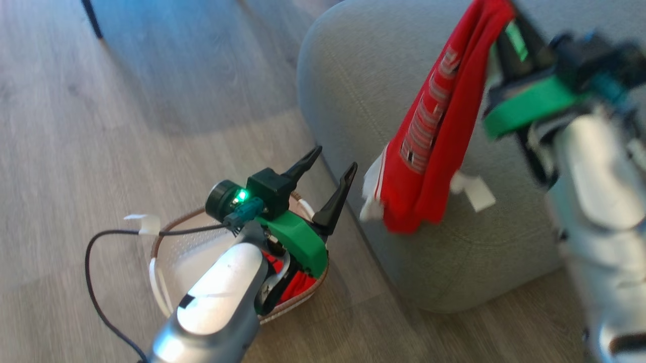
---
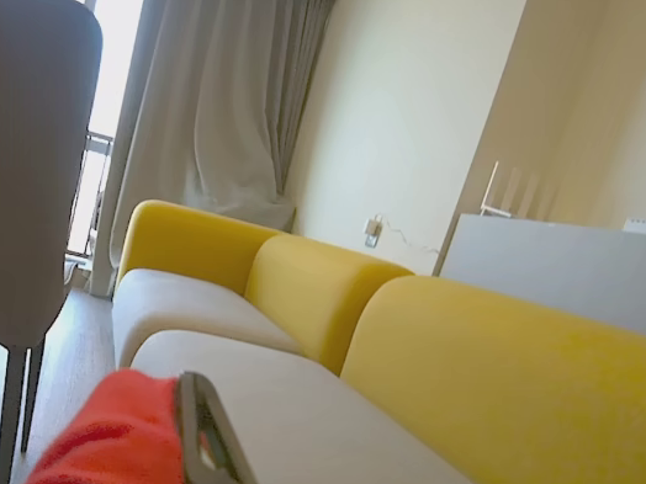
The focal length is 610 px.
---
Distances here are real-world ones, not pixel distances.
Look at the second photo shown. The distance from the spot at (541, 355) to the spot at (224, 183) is 2.56m.
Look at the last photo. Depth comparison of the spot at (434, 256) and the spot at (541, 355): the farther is the spot at (434, 256).
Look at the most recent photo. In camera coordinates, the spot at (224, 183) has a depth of 3.50m.
